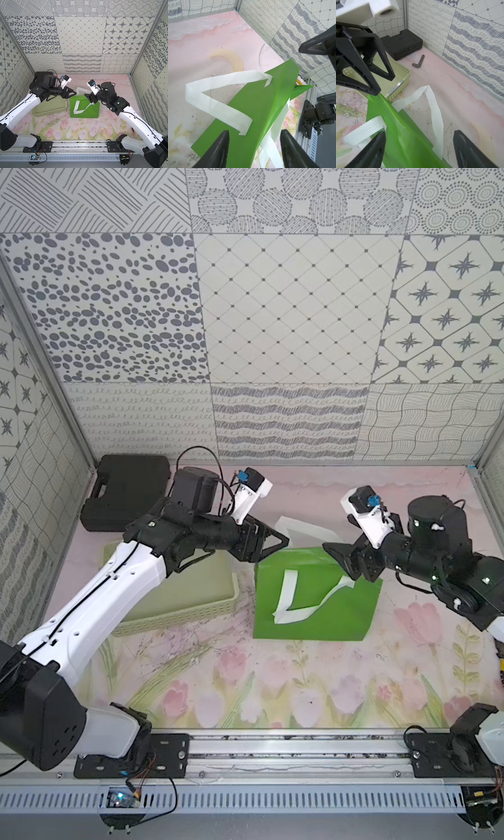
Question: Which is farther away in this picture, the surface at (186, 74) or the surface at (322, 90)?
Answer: surface at (322, 90)

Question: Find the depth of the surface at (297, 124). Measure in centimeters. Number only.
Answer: 46.4

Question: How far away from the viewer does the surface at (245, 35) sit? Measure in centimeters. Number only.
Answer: 57.8

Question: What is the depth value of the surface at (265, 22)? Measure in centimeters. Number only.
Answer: 66.0

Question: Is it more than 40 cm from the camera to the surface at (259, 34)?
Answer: Yep

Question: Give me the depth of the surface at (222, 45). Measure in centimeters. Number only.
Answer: 47.2

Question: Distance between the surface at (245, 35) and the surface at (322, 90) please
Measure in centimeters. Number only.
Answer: 64.9

